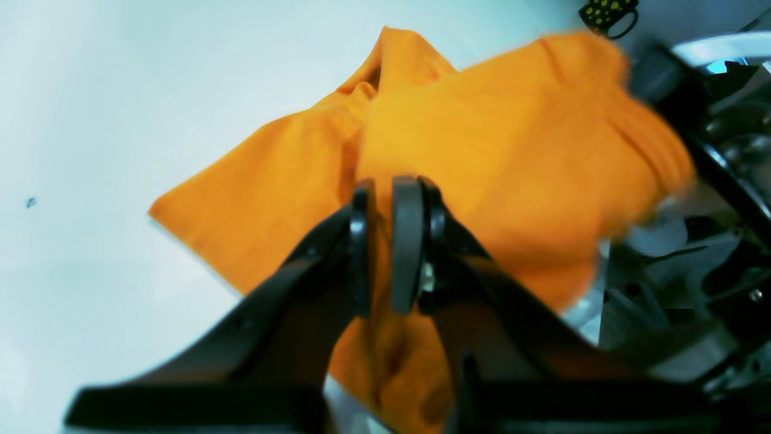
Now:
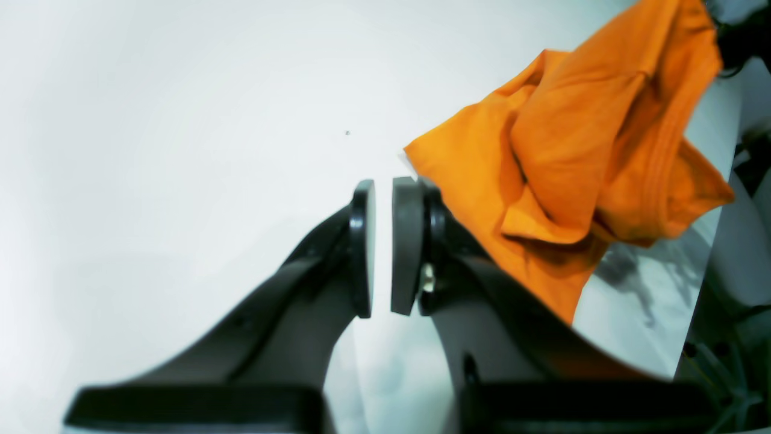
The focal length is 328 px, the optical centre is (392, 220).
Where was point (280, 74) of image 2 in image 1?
out of view
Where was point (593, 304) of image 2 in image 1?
hidden
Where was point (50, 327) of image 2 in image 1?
out of view
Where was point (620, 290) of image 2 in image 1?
hidden
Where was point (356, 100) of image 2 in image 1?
[61, 136]
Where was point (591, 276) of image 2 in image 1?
hidden
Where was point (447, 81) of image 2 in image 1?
[259, 79]
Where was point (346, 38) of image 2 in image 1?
[47, 25]
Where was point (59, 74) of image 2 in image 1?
out of view
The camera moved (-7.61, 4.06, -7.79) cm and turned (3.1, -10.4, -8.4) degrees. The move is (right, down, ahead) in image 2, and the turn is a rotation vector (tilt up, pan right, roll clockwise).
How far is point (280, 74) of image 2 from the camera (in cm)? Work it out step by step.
In image 1: out of view, so can't triangulate
Estimated depth ≈ 21.2 cm
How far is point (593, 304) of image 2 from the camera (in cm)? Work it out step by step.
In image 1: hidden, so can't triangulate
Estimated depth ≈ 26.2 cm
